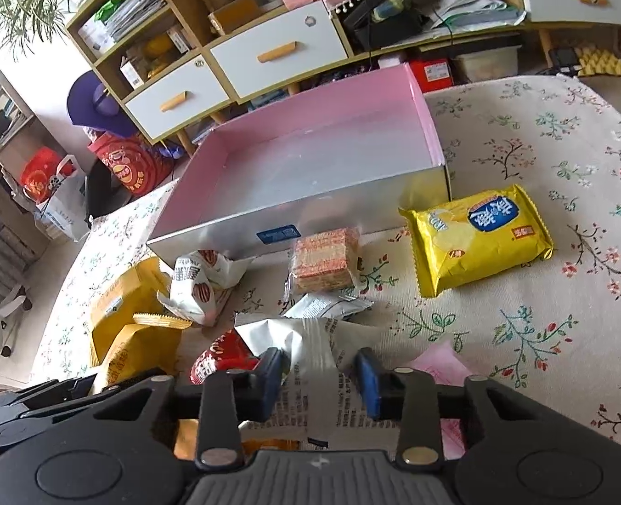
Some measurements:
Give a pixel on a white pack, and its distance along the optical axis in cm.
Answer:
<317, 378>, 12cm
